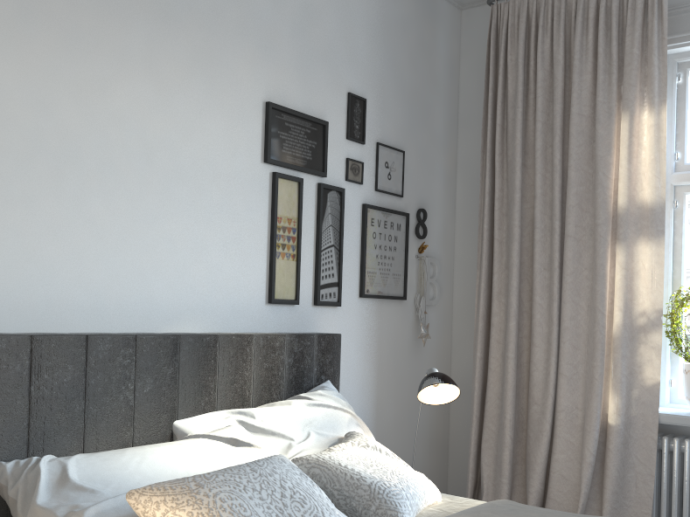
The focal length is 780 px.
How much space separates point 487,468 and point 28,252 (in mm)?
2308

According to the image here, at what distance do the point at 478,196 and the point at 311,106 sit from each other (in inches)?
48.8

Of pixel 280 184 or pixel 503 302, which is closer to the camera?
pixel 280 184

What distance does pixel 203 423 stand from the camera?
2390 mm

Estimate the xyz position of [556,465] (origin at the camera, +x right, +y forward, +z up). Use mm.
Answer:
(929, 3398, -912)

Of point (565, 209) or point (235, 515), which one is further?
point (565, 209)

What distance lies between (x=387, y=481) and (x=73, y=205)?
121 centimetres

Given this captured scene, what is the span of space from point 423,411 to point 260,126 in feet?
5.62

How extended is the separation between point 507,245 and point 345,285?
858 millimetres

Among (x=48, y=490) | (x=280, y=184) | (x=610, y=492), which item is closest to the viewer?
(x=48, y=490)

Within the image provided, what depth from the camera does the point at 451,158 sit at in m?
4.10

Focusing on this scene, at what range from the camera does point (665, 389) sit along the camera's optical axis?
3507mm

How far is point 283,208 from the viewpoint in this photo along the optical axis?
301cm

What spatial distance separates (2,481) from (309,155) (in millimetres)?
1757

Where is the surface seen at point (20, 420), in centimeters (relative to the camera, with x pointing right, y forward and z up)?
(-83, 194, -41)

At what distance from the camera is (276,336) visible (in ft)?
8.95

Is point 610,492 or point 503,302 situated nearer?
point 610,492

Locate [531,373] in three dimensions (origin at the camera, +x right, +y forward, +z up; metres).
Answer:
(0.84, 3.53, -0.52)

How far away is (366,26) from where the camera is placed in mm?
3500

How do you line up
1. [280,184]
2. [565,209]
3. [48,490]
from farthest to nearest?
[565,209]
[280,184]
[48,490]

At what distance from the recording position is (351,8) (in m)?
3.41

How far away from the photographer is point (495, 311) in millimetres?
3658

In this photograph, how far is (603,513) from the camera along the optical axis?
10.7 ft
